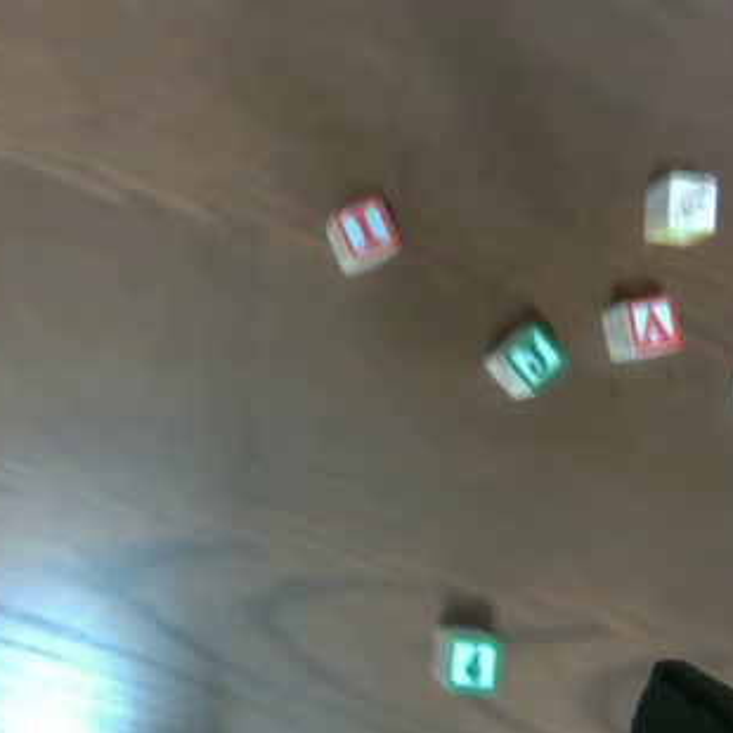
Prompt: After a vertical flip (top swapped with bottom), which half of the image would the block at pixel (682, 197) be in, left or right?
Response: Right

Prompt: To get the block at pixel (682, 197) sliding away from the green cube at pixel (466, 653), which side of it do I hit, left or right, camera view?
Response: Left

